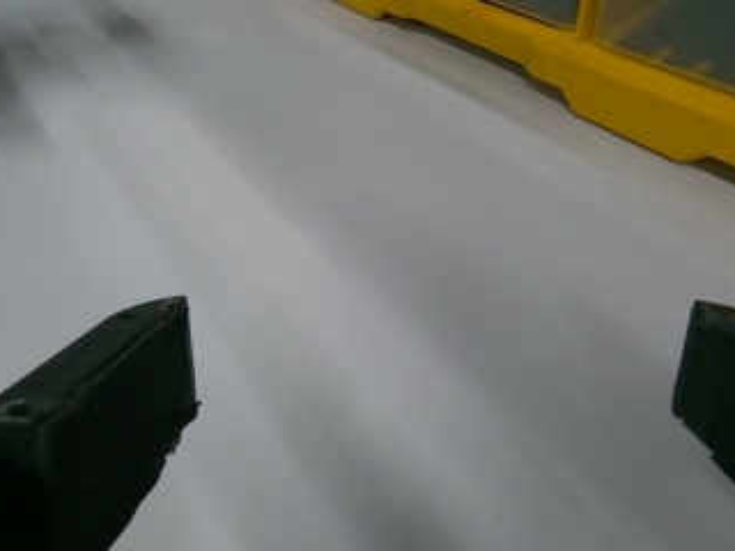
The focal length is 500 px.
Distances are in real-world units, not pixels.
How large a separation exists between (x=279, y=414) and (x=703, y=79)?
183mm

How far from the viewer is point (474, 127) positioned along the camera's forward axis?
216 mm

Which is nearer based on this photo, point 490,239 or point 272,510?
point 272,510

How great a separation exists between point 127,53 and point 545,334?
29.7 centimetres

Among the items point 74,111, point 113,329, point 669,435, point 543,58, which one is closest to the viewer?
point 113,329

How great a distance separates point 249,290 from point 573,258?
11.1 cm

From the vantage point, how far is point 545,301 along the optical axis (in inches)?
6.12

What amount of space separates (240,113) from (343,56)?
6.7cm

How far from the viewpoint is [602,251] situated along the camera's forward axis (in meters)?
0.164

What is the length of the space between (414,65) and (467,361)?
172mm

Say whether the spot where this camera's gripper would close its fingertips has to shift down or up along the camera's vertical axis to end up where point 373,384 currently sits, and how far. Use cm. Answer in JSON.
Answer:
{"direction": "down", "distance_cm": 2.6}

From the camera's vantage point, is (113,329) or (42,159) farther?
(42,159)

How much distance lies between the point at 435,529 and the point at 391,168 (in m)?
0.136

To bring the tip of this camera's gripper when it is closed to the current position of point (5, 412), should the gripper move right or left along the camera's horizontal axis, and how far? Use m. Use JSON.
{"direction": "left", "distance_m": 0.052}

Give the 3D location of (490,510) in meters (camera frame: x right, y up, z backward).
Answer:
(0.030, -0.058, -0.121)

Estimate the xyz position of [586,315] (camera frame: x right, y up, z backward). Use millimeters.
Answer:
(67, -12, -150)

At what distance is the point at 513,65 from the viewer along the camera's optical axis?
0.793ft

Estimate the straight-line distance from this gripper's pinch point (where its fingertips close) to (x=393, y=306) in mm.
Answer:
51

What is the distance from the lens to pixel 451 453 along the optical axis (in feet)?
0.429

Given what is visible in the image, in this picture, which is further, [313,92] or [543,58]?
[313,92]

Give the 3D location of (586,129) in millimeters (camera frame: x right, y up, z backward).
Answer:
(91, 61, -204)

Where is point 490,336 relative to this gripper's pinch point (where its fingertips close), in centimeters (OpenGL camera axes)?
(2.5, -1.2, -3.9)

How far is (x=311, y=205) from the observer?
199mm

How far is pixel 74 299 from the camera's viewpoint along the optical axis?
0.185 meters

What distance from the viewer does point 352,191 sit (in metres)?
0.200

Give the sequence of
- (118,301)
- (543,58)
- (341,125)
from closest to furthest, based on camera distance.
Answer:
(118,301)
(543,58)
(341,125)

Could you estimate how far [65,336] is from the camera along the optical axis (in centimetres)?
17.4
